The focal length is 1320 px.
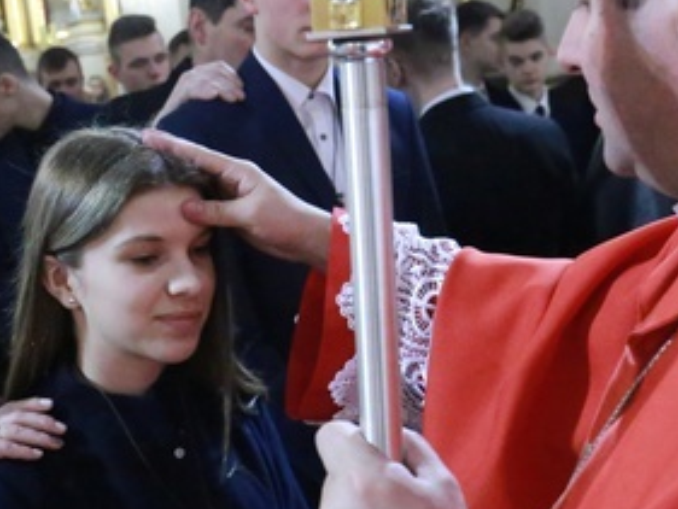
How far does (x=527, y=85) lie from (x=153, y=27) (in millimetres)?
1630

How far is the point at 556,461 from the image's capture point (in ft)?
4.70

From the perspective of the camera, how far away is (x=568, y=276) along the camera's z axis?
149 cm

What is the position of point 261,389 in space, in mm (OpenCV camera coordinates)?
(-110, 192, 1881)

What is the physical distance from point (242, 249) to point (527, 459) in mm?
1206

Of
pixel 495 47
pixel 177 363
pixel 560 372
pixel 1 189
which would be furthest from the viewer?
pixel 495 47

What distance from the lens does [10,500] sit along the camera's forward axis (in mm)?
1545

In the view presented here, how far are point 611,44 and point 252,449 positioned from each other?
0.91m

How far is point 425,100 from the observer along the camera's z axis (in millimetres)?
3806

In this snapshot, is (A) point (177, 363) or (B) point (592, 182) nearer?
(A) point (177, 363)

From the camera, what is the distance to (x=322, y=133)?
285cm

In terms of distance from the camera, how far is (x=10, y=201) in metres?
3.64

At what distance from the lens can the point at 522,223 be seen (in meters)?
3.80

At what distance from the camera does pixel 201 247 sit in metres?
1.77

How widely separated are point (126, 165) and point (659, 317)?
807mm

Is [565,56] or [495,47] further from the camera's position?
[495,47]

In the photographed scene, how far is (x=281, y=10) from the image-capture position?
278cm

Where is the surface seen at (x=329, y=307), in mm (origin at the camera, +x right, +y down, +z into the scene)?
(-14, 67, 1682)

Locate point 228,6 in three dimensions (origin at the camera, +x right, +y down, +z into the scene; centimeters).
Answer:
(-32, -71, 384)

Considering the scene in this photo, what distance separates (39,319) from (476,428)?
64 centimetres

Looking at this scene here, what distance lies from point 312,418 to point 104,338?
11.7 inches

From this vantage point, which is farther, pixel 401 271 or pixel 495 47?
pixel 495 47

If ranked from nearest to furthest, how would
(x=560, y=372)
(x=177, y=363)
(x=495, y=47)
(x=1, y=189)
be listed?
(x=560, y=372)
(x=177, y=363)
(x=1, y=189)
(x=495, y=47)
